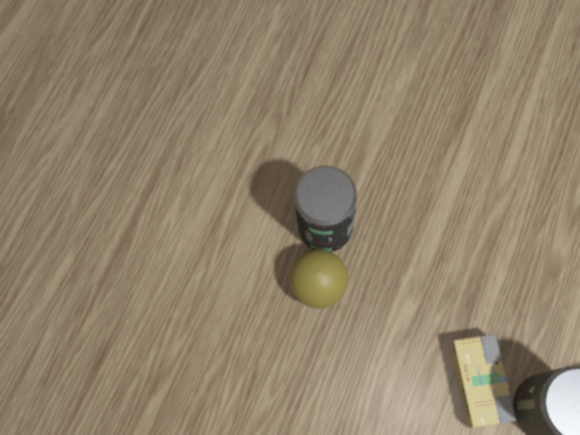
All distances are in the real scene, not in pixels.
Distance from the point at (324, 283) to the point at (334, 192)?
4.1 inches

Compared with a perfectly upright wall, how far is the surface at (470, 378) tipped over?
90°

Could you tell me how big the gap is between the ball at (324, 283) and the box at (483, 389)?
5.0 inches

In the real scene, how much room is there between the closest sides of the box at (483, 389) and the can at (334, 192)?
6.4 inches

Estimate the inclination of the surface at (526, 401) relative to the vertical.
0°

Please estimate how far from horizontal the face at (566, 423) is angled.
0°

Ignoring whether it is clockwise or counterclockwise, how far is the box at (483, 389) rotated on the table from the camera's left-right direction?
82°

